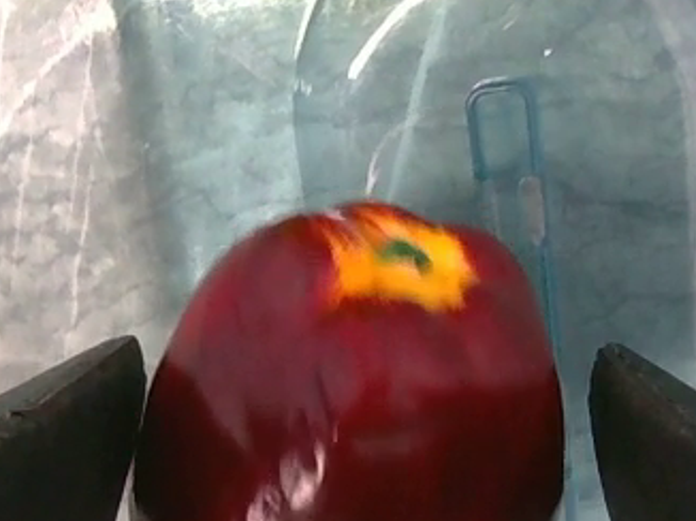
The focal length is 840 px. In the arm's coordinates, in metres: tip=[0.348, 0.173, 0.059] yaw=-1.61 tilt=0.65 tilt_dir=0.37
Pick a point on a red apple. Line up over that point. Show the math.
Red apple: at (346, 485)
Spot straight below the gripper: (360, 362)
Error right in the picture ≈ 0.013 m
Error up in the picture ≈ 0.002 m
Picture right, in the arm's axes = (cos(yaw), sin(yaw)) = (cos(-1.61), sin(-1.61)) = (-0.039, -0.999)
Picture up, in the arm's axes = (-sin(yaw), cos(yaw)) = (0.999, -0.039)
Move = error right * picture right + error up * picture up = 0.013 * (-0.039, -0.999) + 0.002 * (0.999, -0.039) = (0.001, -0.013) m
Target = tip + move = (0.348, 0.173) + (0.001, -0.013) = (0.349, 0.160) m
Length of the move = sqrt(0.001^2 + (-0.013)^2) = 0.013 m
Lined up already (within 0.02 m)? 0.013 < 0.02, so yes
